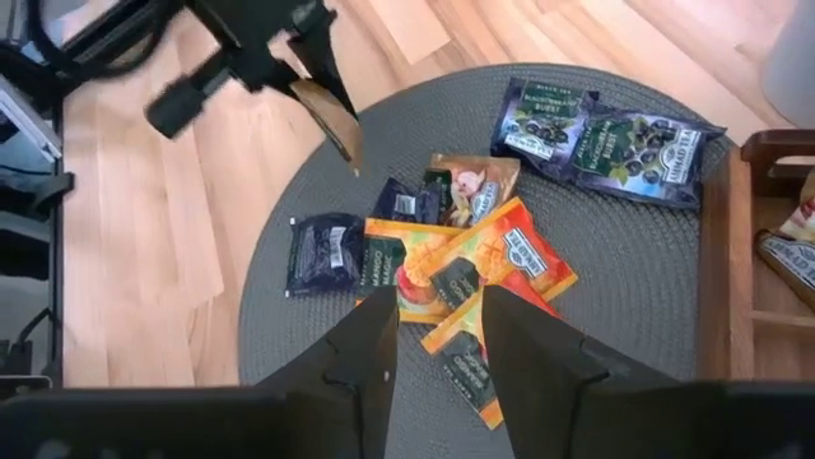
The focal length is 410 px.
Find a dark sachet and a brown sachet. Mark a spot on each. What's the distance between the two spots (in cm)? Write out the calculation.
Dark sachet: at (326, 235), depth ~ 32.5 cm
Brown sachet: at (787, 254), depth ~ 19.6 cm
Gap across the image ~ 24.5 cm
Depth gap = 32.5 - 19.6 = 12.9 cm
Distance = sqrt(gap across the image**2 + depth gap**2) = sqrt(24.5**2 + 12.9**2) = 27.7 cm
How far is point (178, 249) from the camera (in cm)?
39.0
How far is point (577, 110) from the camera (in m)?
0.290
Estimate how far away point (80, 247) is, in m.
0.446
